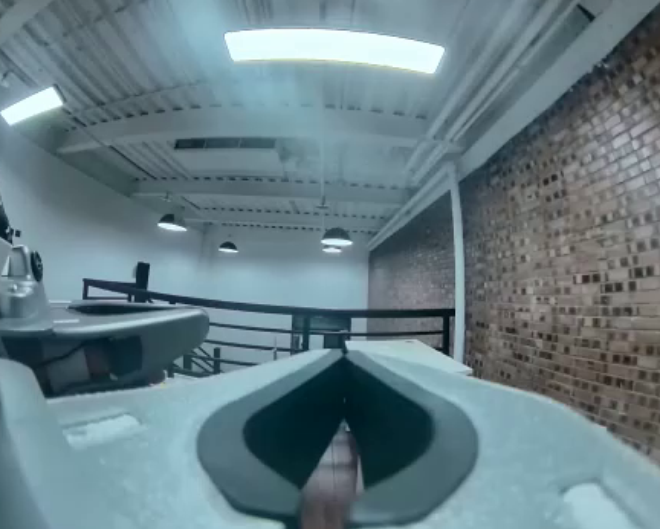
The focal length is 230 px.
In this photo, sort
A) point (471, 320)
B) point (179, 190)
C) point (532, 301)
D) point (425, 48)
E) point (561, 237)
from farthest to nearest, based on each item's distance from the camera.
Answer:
point (179, 190) > point (471, 320) > point (532, 301) > point (561, 237) > point (425, 48)

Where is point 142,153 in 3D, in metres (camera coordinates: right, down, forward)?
(-3.168, -1.737, 3.023)

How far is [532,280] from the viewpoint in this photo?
1318mm

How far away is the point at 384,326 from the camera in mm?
5499

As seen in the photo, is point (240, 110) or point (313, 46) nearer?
point (313, 46)

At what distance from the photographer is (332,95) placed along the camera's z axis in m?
1.948

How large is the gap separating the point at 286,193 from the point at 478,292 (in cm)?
339.0

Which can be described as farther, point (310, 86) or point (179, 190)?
point (179, 190)

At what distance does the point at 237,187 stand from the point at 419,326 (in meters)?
3.937

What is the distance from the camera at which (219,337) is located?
6029 millimetres

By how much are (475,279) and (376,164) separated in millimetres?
1963

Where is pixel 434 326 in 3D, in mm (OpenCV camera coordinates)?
(1375, 850, 2887)

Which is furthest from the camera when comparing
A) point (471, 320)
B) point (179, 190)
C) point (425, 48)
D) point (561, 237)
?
point (179, 190)

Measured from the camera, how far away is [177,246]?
5873 mm

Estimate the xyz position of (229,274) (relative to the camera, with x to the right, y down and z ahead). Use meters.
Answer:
(-2.740, 0.308, 6.147)

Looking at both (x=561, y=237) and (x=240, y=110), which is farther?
(x=240, y=110)

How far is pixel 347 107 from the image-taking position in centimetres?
210.5

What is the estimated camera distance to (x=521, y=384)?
132.0 centimetres

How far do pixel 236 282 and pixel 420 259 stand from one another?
481.8 cm

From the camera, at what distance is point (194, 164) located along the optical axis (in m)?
2.785

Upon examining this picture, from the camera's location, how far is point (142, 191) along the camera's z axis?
3.949 m

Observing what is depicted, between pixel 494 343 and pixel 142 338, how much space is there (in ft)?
7.515

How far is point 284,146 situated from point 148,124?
1728 millimetres
